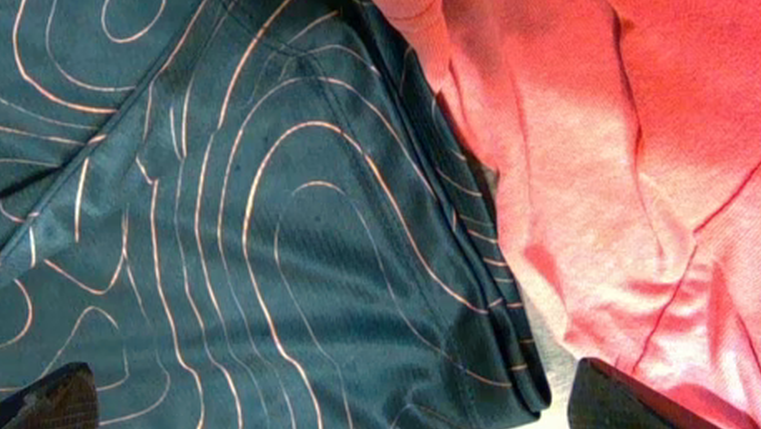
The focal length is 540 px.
### Advance the TCP 20 cm along its approach direction: would it remain short of the red T-shirt at (x=668, y=127)?
no

### Does the hand's line of travel pass the red T-shirt at (x=668, y=127) at a distance of 4 cm or less?
no

